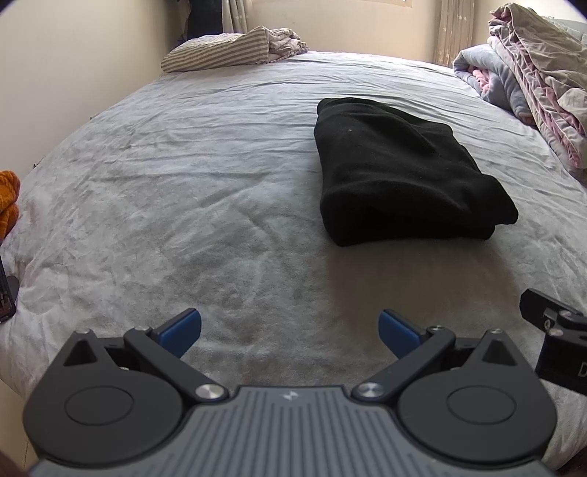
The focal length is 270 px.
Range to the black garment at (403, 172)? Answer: about 0.257m
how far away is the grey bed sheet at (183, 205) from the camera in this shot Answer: about 0.323m
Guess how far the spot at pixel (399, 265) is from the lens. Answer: about 0.243m
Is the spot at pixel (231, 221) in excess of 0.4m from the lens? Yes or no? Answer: no
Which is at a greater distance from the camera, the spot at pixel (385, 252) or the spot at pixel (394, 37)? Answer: the spot at pixel (394, 37)
